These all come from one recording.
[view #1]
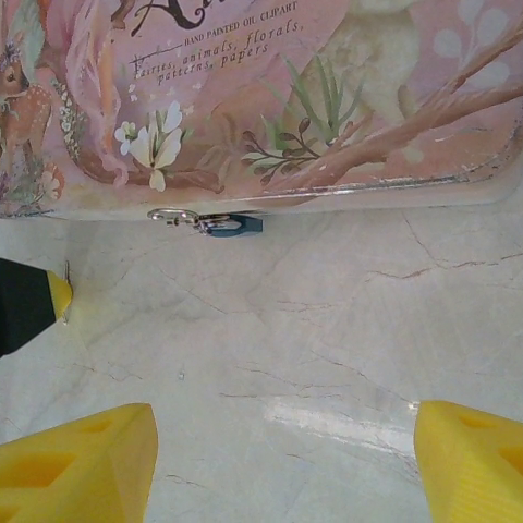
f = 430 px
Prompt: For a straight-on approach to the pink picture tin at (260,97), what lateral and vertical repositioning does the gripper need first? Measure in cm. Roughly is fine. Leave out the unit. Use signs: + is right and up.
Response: (-1, +6)

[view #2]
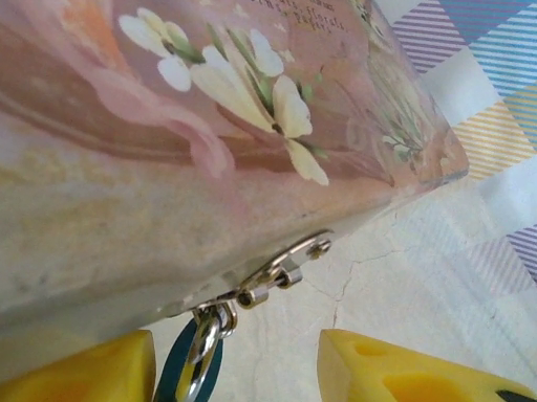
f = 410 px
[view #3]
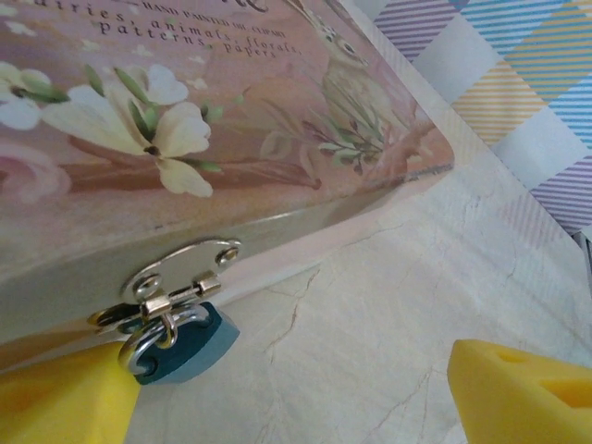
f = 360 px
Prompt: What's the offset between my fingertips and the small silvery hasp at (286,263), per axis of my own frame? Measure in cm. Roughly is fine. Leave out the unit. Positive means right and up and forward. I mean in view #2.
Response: (+1, +3, -1)

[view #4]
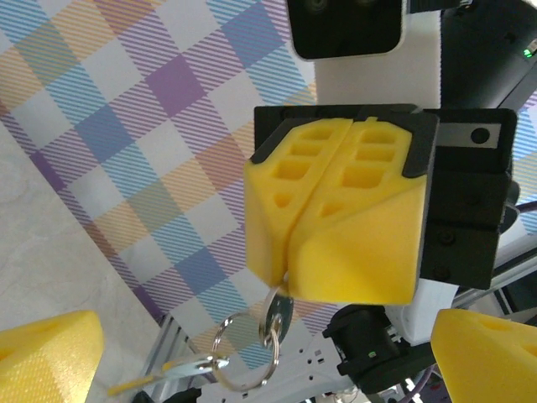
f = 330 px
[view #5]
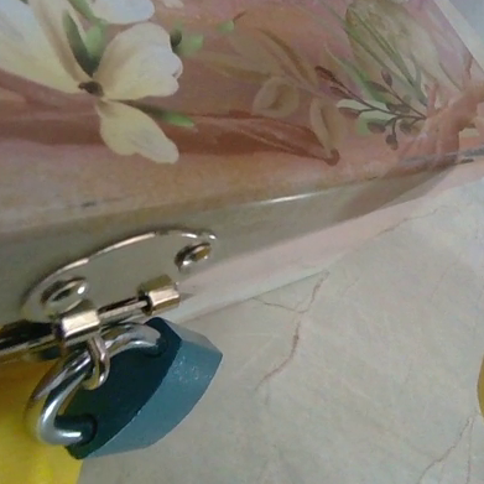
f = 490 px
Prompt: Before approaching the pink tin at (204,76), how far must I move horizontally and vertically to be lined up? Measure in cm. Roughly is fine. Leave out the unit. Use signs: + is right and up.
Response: (-1, +6)

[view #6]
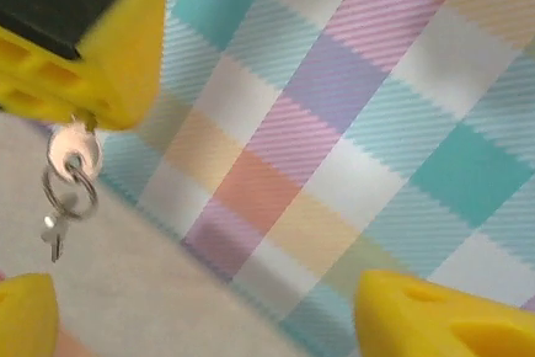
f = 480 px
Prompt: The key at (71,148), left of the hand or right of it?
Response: left

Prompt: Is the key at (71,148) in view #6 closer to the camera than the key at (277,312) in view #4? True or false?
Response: False.

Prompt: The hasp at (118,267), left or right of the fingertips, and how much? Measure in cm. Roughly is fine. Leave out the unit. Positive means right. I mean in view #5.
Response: -2

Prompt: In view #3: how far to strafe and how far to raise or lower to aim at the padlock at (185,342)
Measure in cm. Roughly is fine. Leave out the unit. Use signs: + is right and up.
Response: (-3, +1)

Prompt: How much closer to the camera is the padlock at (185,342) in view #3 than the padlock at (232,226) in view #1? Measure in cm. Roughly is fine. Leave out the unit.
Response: 11

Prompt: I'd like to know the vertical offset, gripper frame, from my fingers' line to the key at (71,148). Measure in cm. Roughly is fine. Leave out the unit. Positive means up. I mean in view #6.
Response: +1

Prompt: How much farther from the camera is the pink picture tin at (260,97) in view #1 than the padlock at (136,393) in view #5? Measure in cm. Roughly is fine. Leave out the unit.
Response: 6

